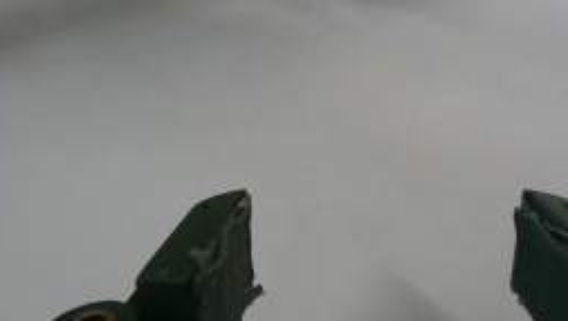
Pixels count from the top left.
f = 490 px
**Which one is closer to the lens, the spot at pixel (108, 115) or the spot at pixel (355, 169), in this image?**
the spot at pixel (355, 169)

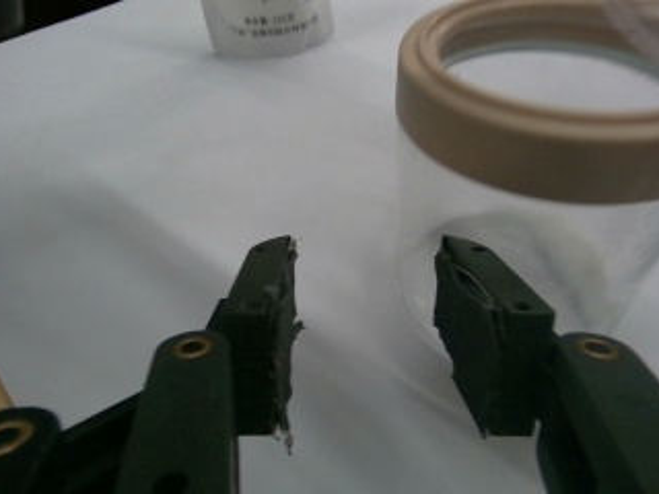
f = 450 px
**Which one is closer to the lens, the spot at pixel (414, 460) or the spot at pixel (79, 268), in this image?**
the spot at pixel (414, 460)

